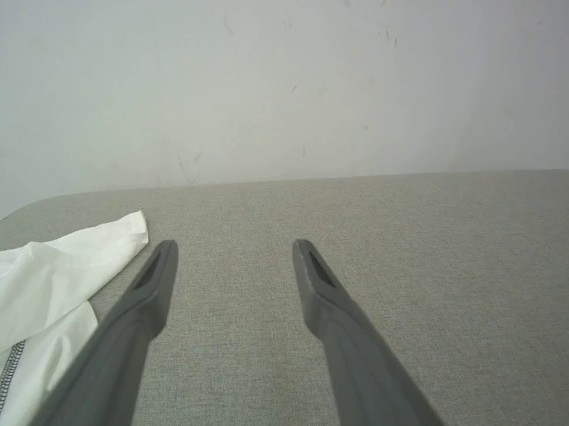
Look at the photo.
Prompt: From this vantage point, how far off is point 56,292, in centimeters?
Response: 25.0

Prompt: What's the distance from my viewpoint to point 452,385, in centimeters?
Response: 22.5

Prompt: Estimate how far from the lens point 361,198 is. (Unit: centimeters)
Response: 41.5

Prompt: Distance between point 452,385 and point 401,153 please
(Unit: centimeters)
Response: 54.8

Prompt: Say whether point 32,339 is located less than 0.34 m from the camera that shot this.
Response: Yes.

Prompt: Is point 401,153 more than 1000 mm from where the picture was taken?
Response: No.

